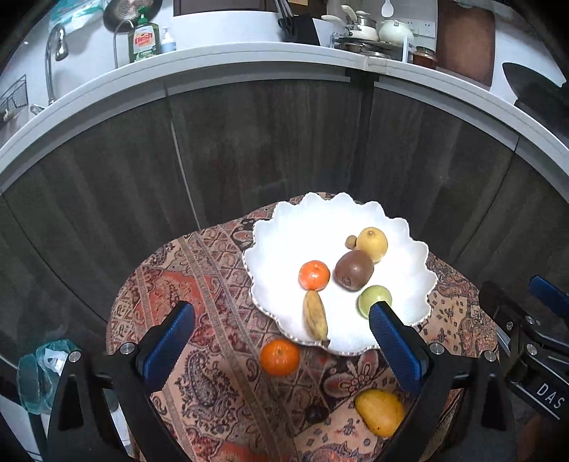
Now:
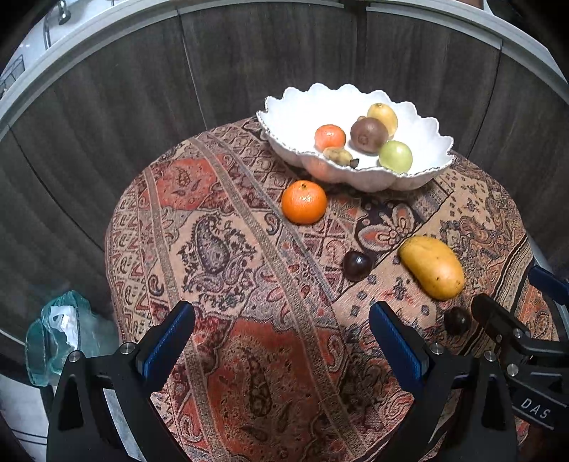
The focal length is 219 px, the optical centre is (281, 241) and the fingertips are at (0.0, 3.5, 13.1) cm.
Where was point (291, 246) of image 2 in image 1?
[266, 392]
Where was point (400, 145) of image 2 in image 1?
[381, 291]
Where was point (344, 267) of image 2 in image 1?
[306, 413]
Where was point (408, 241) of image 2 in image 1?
[364, 394]
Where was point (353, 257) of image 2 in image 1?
[313, 411]
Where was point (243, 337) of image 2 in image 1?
[229, 453]
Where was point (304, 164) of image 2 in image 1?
[282, 331]
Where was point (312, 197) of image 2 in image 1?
[286, 360]
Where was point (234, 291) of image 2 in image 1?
[222, 422]
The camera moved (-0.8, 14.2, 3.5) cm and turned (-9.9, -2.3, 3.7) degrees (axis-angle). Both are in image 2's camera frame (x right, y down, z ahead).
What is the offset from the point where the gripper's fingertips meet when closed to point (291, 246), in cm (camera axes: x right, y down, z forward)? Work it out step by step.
In image 1: (266, 392)
Lens distortion: too large to triangulate
Depth ~ 21.7 cm
Right of the camera = (x - centre x) * depth / focal length = (291 - 281) * 21.7 / 219 = 1.0 cm
Down from the camera = (y - centre y) * depth / focal length = (246 - 241) * 21.7 / 219 = 0.5 cm
Offset = (right, down, depth) - fingertips = (1.0, 0.5, 21.7) - (0.0, 3.5, 13.1) = (1.0, -3.0, 8.6) cm
If I closed now, would that point be between the fingertips? no
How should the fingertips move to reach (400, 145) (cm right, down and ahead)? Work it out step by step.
In image 1: (381, 291)
Lens distortion: too large to triangulate
Depth ~ 23.2 cm
Right of the camera ~ 15.3 cm
Down from the camera ~ -12.4 cm
Offset = (right, down, depth) - fingertips = (15.3, -12.4, 23.2) - (0.0, 3.5, 13.1) = (15.3, -15.9, 10.1) cm
If I closed now, would that point be between the fingertips? no
